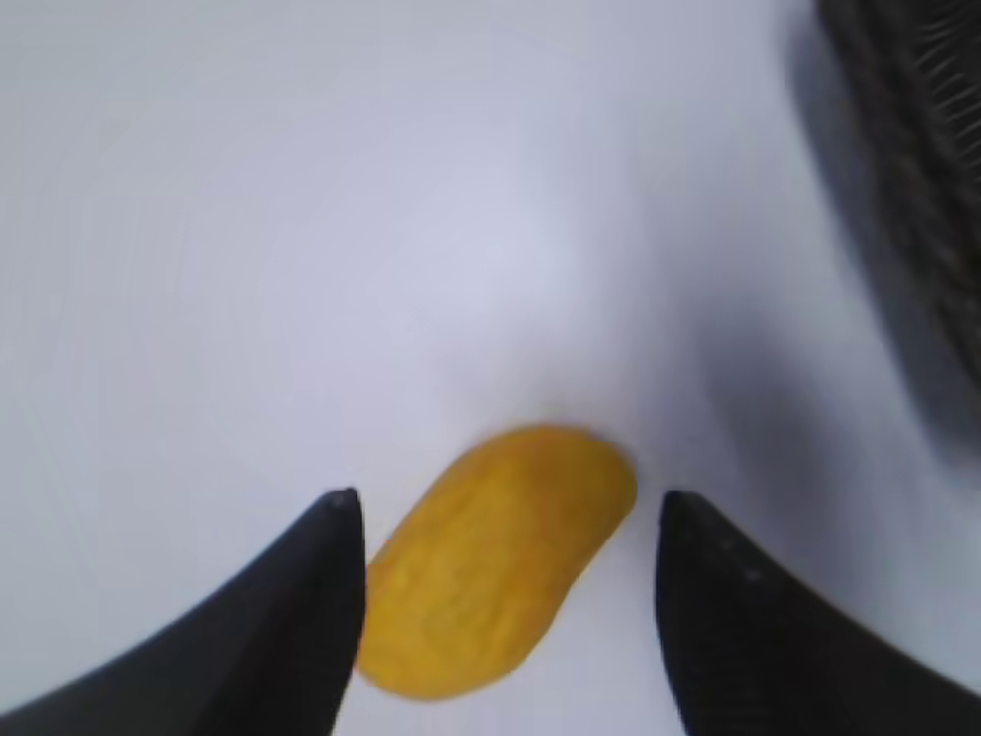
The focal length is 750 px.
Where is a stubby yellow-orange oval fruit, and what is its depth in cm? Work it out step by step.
Pixel: (495, 557)
Edges: (416, 504), (556, 614)
Size in the image = sqrt((556 - 416)**2 + (614 - 504)**2) = 178 px
Actual size ~ 5.9 cm
Depth = focal length * actual size / size in the image = 750 * 5.9 / 178 = 24.9 cm
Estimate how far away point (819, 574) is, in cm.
27.1
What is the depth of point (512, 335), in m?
0.275
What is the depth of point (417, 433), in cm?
27.9
